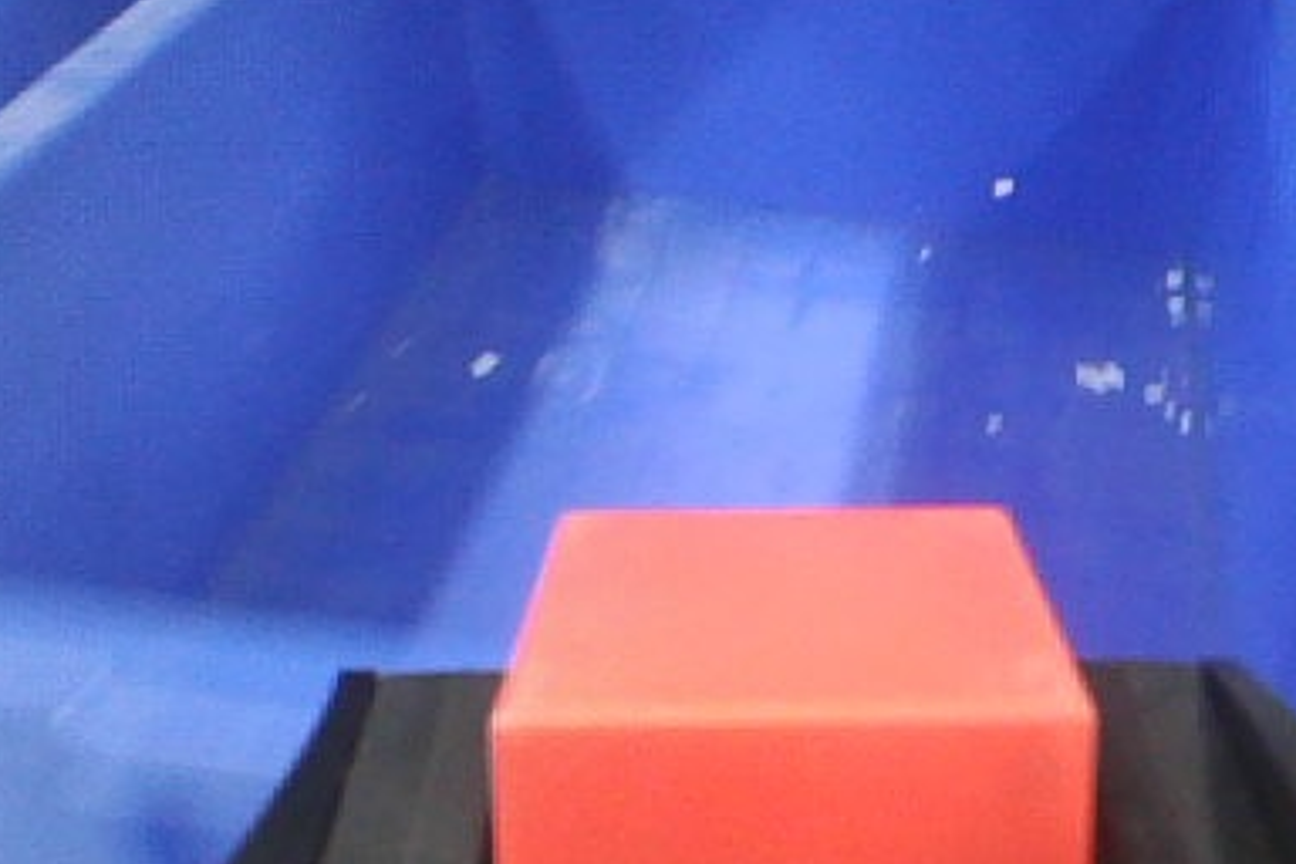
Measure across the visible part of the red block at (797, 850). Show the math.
True size ~ 3.4 cm
Edge pixels: (494, 850), (1095, 850)
Size in the image = 1095 - 494 = 601 px
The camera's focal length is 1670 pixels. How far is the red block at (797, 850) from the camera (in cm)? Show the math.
Depth = focal length * true size / size in the image = 1670 * 3.4 / 601 = 9.4 cm
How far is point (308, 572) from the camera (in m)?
0.525
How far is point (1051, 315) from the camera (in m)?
0.655
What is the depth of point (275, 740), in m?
0.258
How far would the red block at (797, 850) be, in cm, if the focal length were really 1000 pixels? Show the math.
Depth = focal length * true size / size in the image = 1000 * 3.4 / 601 = 5.7 cm
